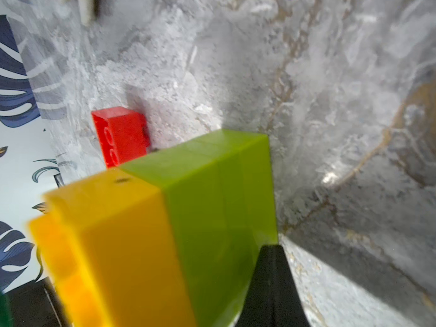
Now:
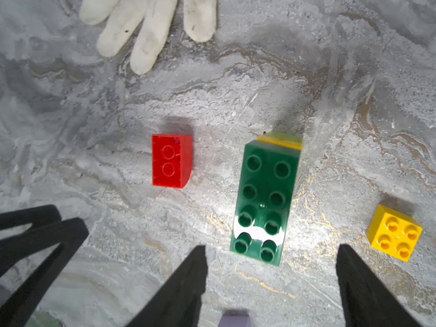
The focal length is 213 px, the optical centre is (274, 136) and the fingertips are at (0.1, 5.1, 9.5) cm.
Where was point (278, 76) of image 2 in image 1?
[222, 4]
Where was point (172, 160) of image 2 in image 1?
[114, 147]
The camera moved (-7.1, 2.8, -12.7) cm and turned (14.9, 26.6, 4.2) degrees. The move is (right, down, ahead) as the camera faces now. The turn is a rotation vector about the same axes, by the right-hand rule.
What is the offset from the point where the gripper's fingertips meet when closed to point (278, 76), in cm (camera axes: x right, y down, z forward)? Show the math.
In image 1: (222, 4)
Lens distortion: small
Without the rotation = (222, 4) rotated by (-14.9, -26.6, -4.2) degrees = (100, 57)
Disparity in x = 100 - 278 = -178 px
Pixels from centre = 100 - 274 = -174 px
Depth = (focal length · move right - pixels from centre · move ahead) / disparity = (213 · (-7.1) - (-174) · (-12.7)) / (-178) = (-1512.3 - 2209.8) / (-178) = -3722.1 / (-178) = 20.9 cm
Right of the camera ≈ 0.5 cm
Down from the camera ≈ -5.5 cm
Offset = (right, down, depth) - fingertips = (0.5, -5.5, 20.9) - (0.1, 5.1, 9.5) = (0.4, -10.6, 11.4) cm
Between the fingers? no
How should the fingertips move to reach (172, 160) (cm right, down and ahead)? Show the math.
In image 1: (114, 147)
Lens distortion: small
Without the rotation = (114, 147) rotated by (-14.9, -26.6, -4.2) degrees = (-183, 270)
Disparity in x = -183 - 172 = -355 px
Pixels from centre = -183 - 274 = -457 px
Depth = (focal length · move right - pixels from centre · move ahead) / disparity = (213 · (-7.1) - (-457) · (-12.7)) / (-355) = (-1512.3 - 5803.9) / (-355) = -7316.2 / (-355) = 20.6 cm
Right of the camera = (x - centre x) · depth / focal length = (172 - 274) · 20.6 / 213 = -9.9 cm
Down from the camera = (y - centre y) · depth / focal length = (160 - 136) · 20.6 / 213 = 2.3 cm
Offset = (right, down, depth) - fingertips = (-9.9, 2.3, 20.6) - (0.1, 5.1, 9.5) = (-10.0, -2.8, 11.1) cm
Between the fingers? no
